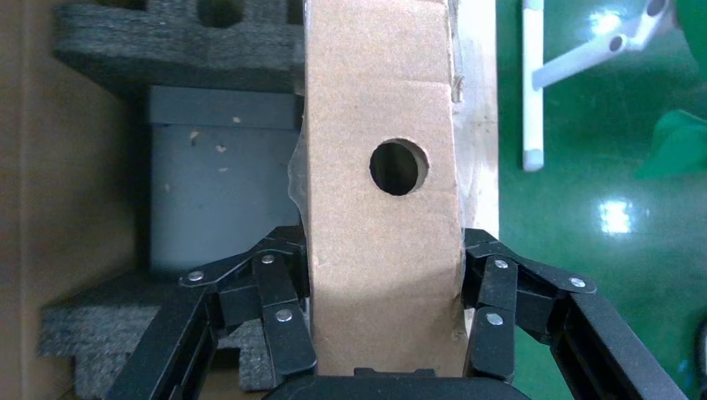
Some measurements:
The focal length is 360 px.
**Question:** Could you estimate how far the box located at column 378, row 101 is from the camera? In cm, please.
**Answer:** Looks like 11.8 centimeters.

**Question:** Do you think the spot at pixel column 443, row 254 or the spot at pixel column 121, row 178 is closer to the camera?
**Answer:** The spot at pixel column 443, row 254 is nearer.

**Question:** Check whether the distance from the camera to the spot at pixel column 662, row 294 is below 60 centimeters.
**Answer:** no

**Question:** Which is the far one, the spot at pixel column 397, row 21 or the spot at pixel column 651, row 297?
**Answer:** Looks like the spot at pixel column 651, row 297.

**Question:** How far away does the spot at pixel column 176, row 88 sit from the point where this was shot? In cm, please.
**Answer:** It's 38.0 centimeters away.

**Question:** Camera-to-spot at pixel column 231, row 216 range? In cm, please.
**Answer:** The depth is 42.0 centimeters.

